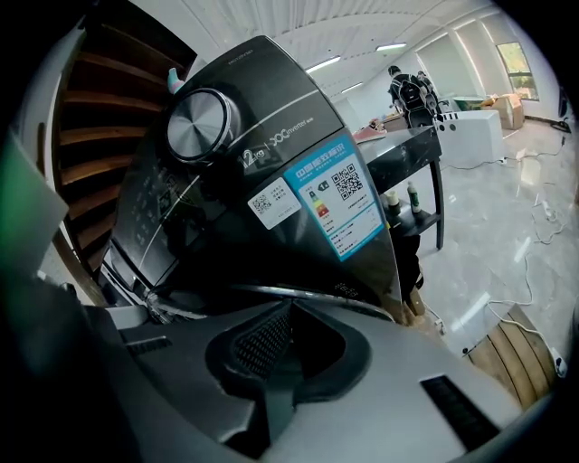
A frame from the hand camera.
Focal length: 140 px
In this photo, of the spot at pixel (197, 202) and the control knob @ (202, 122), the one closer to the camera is the control knob @ (202, 122).
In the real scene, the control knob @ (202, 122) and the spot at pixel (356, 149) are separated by 132 millimeters, point to point.
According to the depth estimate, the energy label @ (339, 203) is 124 millimeters from the camera.
